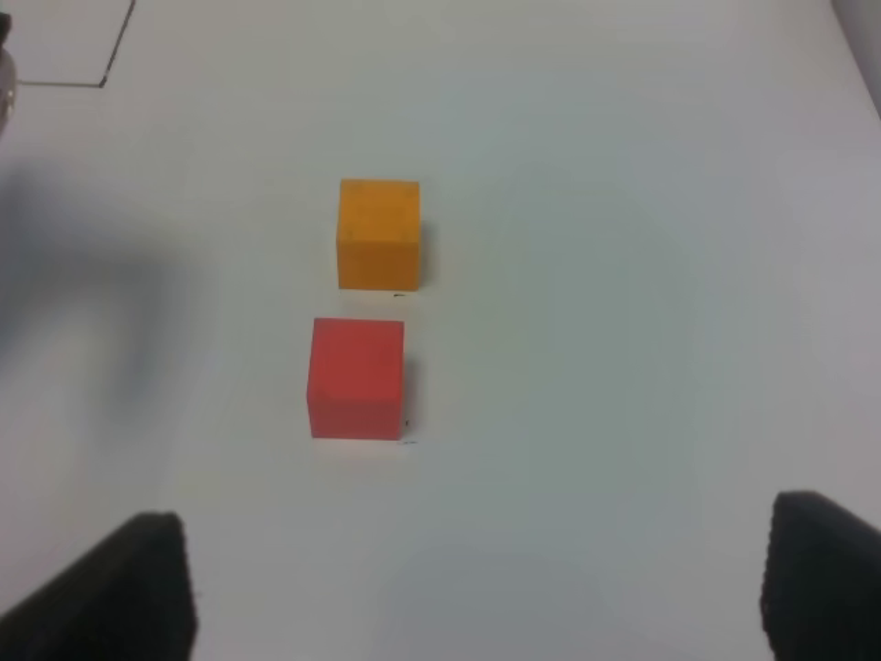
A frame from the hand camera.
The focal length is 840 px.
- If I'm looking through this camera, how far away is the orange cube at pixel column 379, row 234 (millimetres)? Digits only.
= 411
- aligned with the red cube at pixel column 357, row 378 within 40 millimetres? True or false?
= False
- Would the hand remain short of the red cube at pixel column 357, row 378 following a 400 millimetres forward move along its axis? True or false?
= False
- Which direction, left or right, aligns the end effector with the orange cube at pixel column 379, row 234?
= left
